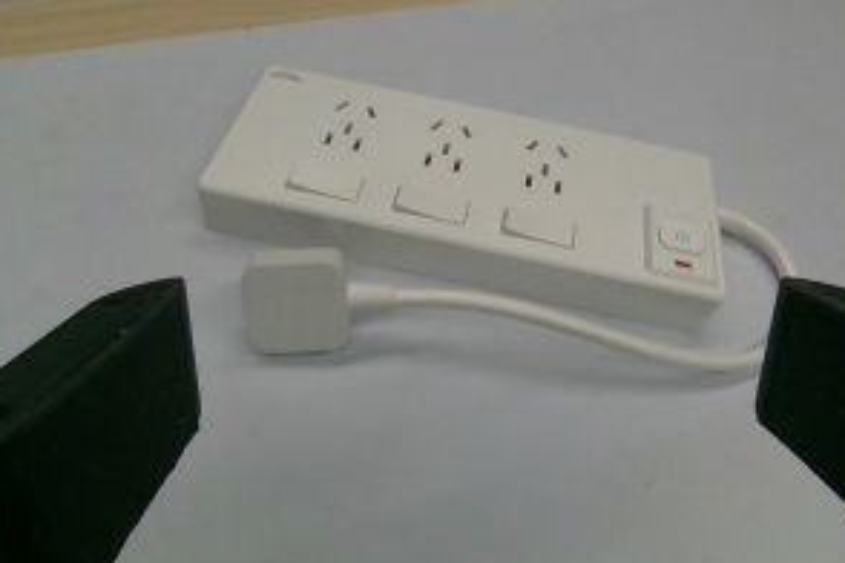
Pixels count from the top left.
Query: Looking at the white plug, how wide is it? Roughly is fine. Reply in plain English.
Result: Probably around 0.04 meters.
